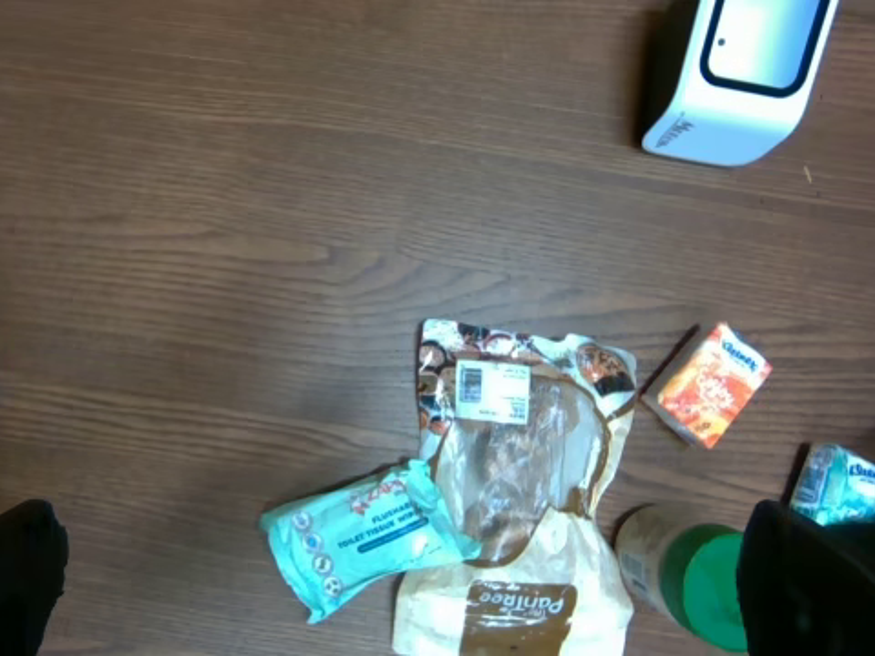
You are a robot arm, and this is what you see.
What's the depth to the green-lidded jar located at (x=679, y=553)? 344 millimeters
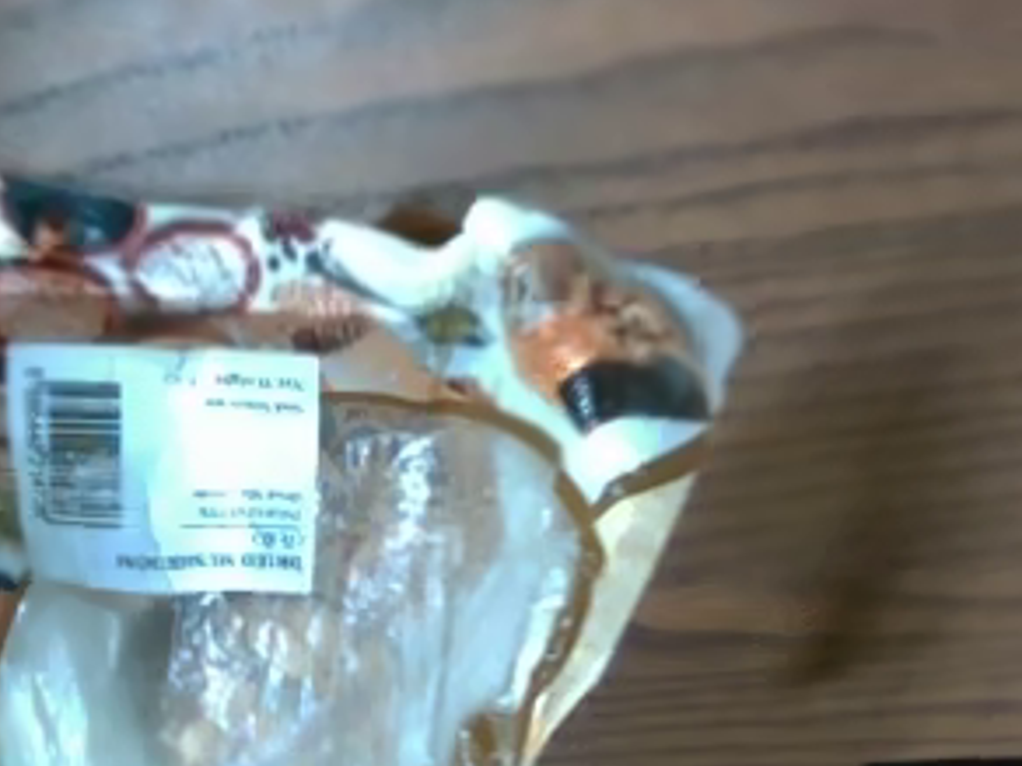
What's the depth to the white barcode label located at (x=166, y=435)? 187 millimeters
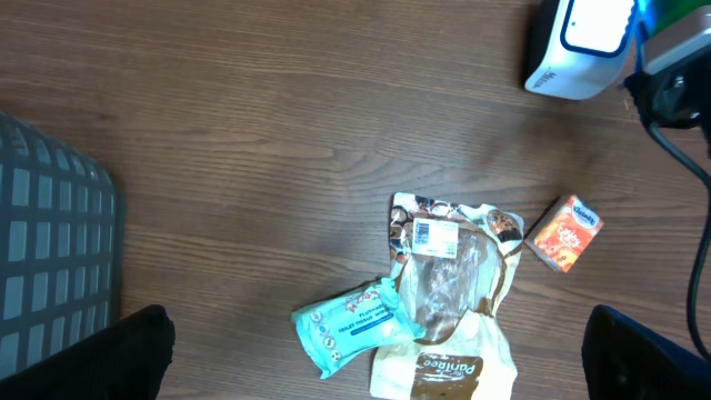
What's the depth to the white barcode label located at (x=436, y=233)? 399 millimeters
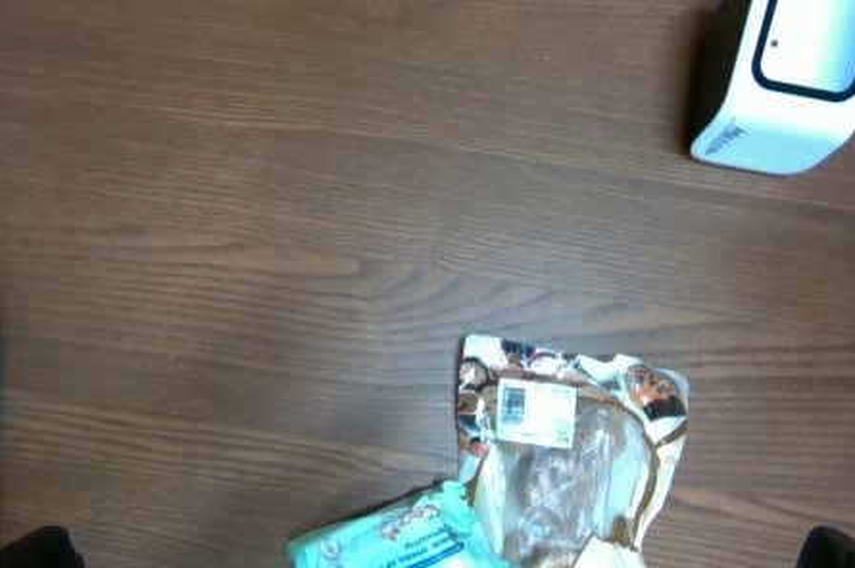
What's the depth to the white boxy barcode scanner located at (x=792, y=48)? 380 millimeters
